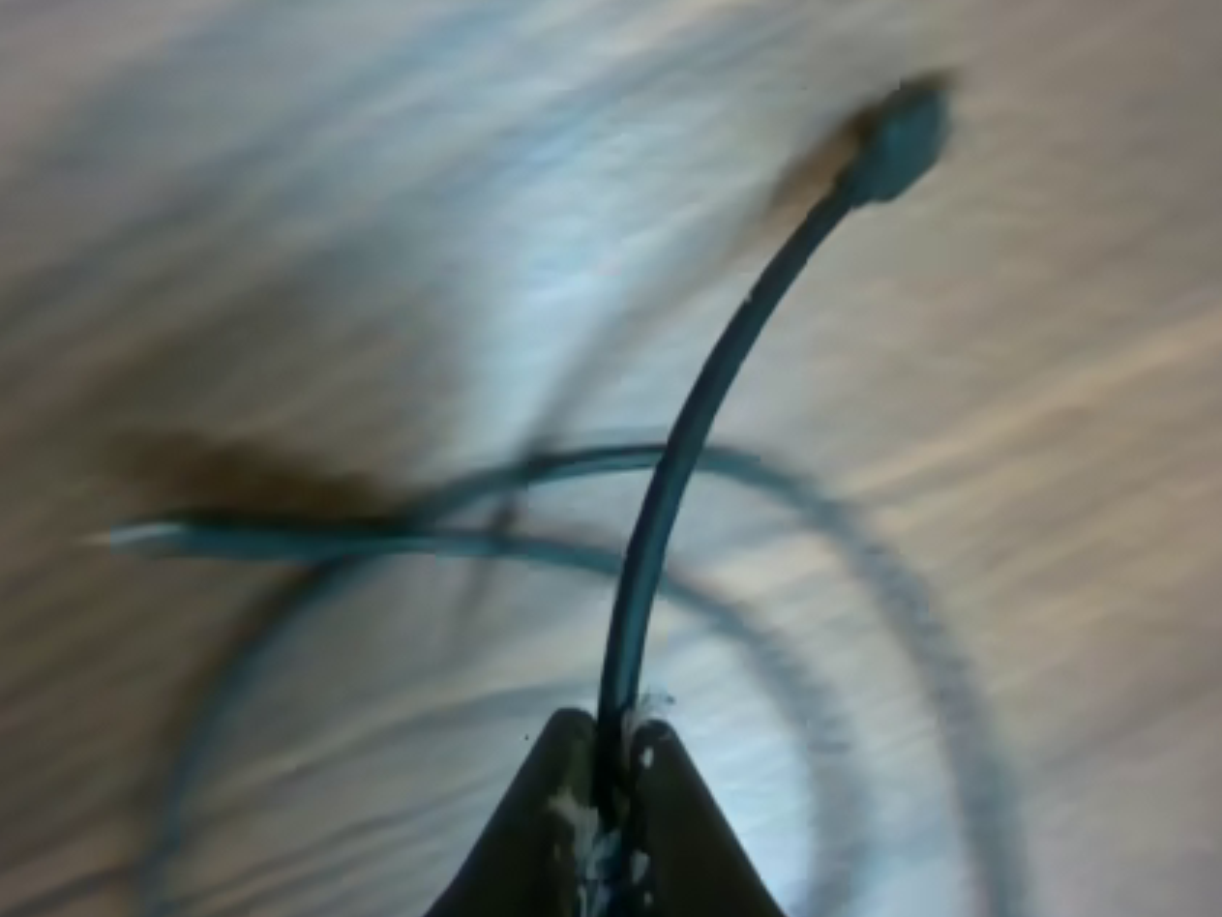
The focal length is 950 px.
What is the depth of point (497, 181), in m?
0.16
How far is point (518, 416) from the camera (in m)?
0.16
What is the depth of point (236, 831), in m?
0.16
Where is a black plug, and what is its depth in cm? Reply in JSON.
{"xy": [901, 132], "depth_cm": 17.3}
